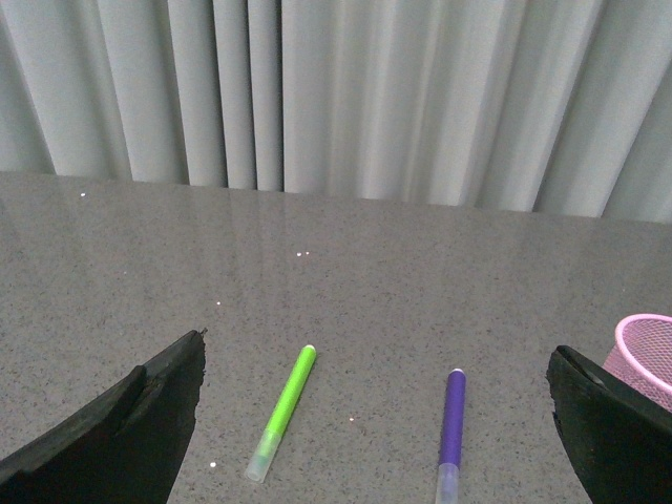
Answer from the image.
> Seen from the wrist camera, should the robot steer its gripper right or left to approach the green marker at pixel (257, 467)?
left
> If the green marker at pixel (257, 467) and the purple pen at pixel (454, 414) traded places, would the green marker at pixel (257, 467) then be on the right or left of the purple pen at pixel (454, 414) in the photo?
right
